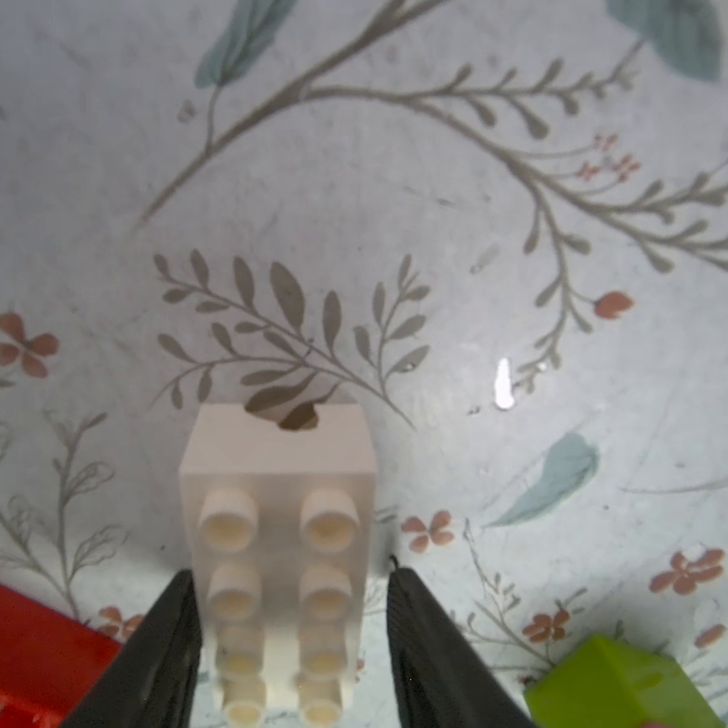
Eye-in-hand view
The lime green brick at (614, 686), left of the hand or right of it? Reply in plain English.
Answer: Measured against the claw, the lime green brick at (614, 686) lies right.
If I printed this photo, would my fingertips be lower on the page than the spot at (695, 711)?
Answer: No.
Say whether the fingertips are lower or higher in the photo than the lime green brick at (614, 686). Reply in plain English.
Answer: In the photo, the fingertips appear higher than the lime green brick at (614, 686).
